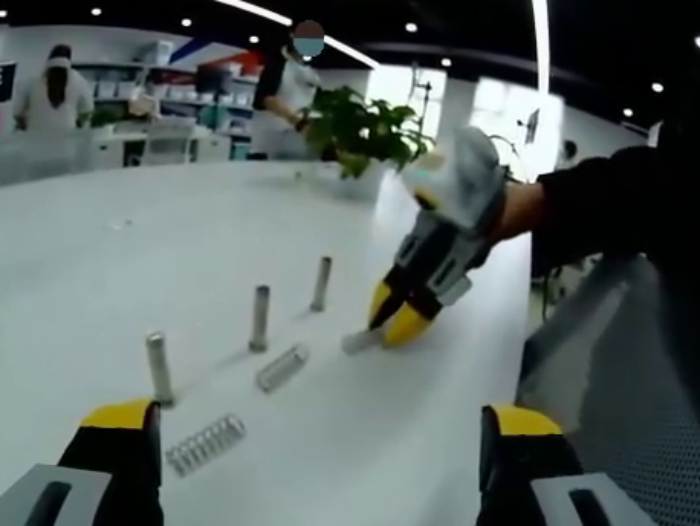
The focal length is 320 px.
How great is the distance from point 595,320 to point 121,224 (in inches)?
27.05

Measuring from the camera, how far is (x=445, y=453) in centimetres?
19.5

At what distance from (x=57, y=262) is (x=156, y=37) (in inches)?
209.47

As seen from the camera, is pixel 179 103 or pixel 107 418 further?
pixel 179 103

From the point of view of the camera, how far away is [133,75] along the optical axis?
342.3cm

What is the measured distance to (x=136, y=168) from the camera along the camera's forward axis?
35.77 inches

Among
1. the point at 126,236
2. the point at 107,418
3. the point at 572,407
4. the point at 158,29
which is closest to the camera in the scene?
the point at 107,418

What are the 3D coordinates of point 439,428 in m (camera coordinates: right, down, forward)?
(0.069, 0.125, 0.216)

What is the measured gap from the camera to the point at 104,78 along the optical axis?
121.80 inches

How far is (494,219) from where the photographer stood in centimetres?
26.0

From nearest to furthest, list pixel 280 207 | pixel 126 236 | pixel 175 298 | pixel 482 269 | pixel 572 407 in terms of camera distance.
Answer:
pixel 572 407
pixel 175 298
pixel 126 236
pixel 482 269
pixel 280 207

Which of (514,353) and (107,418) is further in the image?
(514,353)

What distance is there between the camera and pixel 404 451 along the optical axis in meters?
0.193

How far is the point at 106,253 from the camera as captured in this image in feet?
1.156

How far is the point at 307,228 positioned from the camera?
1.981ft

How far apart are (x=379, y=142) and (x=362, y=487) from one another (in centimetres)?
84.7

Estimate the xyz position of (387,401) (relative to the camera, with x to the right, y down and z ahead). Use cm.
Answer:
(3.1, 10.9, 23.8)

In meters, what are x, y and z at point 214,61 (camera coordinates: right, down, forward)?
(-2.209, -3.370, 4.312)

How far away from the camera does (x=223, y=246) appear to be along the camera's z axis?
0.452 m

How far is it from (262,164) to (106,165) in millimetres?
2024

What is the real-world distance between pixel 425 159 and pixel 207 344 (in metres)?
0.240

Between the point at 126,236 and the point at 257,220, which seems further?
the point at 257,220

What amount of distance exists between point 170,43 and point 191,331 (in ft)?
18.107
